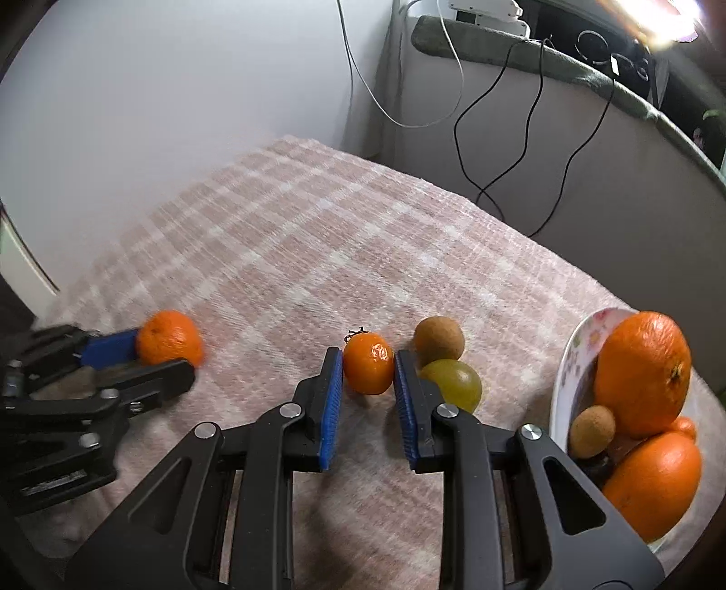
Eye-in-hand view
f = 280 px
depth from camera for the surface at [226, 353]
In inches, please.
5.5 inches.
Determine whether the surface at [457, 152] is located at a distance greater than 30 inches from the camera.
No.
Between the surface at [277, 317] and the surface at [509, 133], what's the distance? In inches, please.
17.6 inches.
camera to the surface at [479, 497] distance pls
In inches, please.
1.8 inches.
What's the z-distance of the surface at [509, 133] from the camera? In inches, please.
14.3 inches.
